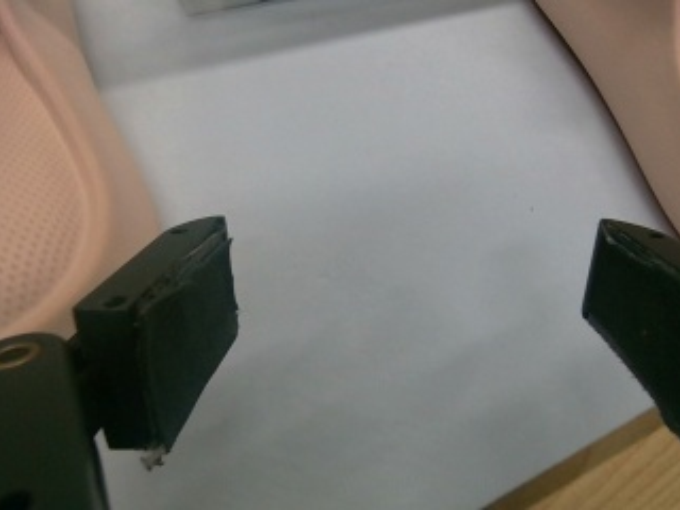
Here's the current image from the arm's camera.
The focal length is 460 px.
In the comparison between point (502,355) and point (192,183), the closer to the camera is point (502,355).
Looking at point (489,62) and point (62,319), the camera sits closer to point (62,319).
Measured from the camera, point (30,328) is 10.0 cm away.
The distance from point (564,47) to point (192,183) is 18.0 cm.
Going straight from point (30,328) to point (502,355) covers 11.3 cm.
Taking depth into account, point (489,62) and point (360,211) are 10.6 cm apart.
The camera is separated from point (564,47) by 21.0 cm.
